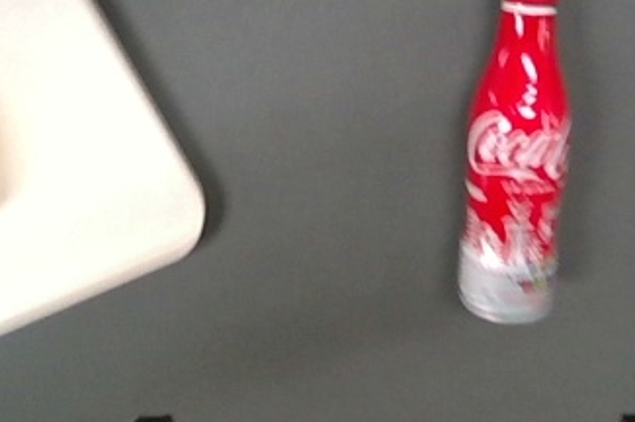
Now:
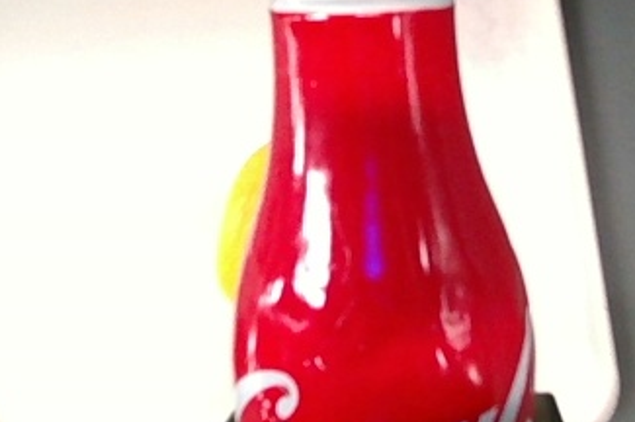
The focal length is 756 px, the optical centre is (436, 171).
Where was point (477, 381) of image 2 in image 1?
moved
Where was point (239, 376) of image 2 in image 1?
moved
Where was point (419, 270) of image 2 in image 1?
moved
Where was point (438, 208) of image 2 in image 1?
moved
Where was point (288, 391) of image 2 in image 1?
moved
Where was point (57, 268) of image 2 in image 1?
out of view
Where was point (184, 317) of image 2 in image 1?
out of view
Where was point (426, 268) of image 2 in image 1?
moved
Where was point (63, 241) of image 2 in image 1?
out of view
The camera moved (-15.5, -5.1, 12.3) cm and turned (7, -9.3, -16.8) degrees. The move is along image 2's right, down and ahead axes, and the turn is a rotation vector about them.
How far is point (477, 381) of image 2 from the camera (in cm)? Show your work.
In image 1: it moved, so can't triangulate
Estimated depth ≈ 11.0 cm
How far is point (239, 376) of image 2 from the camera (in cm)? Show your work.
In image 1: it moved, so can't triangulate
Estimated depth ≈ 11.7 cm
